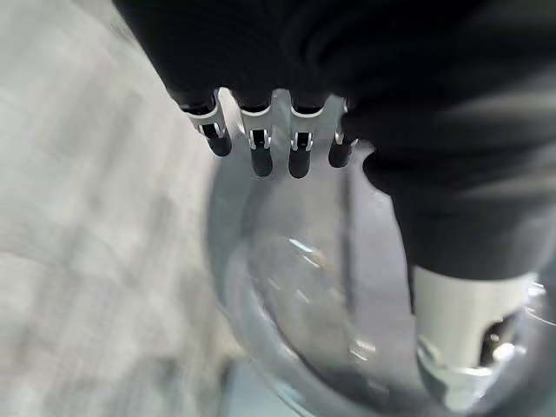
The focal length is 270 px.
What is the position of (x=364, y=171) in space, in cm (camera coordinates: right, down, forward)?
(2.4, -1.6, 8.1)

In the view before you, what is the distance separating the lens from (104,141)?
53.8cm

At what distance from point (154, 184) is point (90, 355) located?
1.104 ft

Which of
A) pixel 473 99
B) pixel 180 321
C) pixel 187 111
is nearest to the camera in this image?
pixel 473 99

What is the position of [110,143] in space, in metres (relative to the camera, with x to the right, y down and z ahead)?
(-0.346, -0.161, 0.545)

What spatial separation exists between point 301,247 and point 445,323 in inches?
7.99

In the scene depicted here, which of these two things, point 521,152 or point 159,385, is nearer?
point 521,152

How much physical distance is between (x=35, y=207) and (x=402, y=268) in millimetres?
537

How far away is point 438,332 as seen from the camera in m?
0.093

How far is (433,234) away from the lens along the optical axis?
7.4cm

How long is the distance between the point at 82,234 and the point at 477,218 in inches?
22.13

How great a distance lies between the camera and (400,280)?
0.254 m

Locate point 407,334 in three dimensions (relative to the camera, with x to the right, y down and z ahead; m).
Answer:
(0.111, 0.100, 0.247)

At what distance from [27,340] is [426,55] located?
1.792 feet

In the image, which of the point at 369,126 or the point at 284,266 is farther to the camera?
the point at 284,266

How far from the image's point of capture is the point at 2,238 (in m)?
0.389

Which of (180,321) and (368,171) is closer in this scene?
(368,171)

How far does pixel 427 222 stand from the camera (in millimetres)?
72

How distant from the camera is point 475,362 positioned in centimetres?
9.2

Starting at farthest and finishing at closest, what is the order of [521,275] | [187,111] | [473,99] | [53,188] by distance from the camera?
1. [53,188]
2. [187,111]
3. [521,275]
4. [473,99]

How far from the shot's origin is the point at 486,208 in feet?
0.201

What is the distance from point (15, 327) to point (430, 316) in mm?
522

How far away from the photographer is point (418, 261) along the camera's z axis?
0.084 meters
